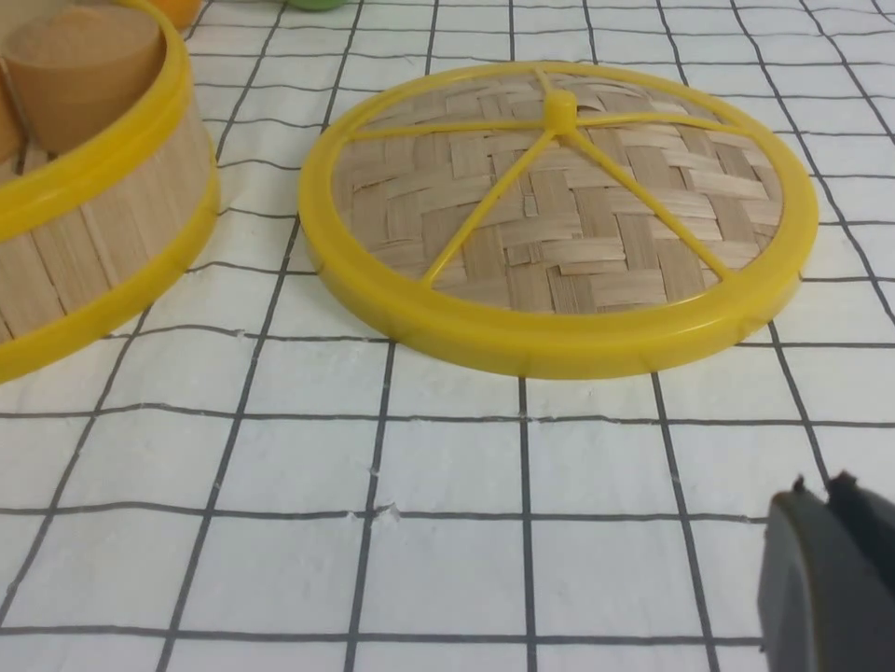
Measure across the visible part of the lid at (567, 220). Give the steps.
Physical size ≈ 21.3 cm
Opposite edges: (301, 220), (818, 220)
Size in pixels = 818 − 301 = 517 px
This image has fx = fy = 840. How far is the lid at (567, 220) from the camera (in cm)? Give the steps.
Depth = focal length × physical size / size in pixels = 840 × 21.3 / 517 = 34.6 cm
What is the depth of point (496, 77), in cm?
43.1
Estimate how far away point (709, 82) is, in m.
0.469
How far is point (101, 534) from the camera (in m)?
0.268
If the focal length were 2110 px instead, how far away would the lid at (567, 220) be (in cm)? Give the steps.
Depth = focal length × physical size / size in pixels = 2110 × 21.3 / 517 = 86.9 cm
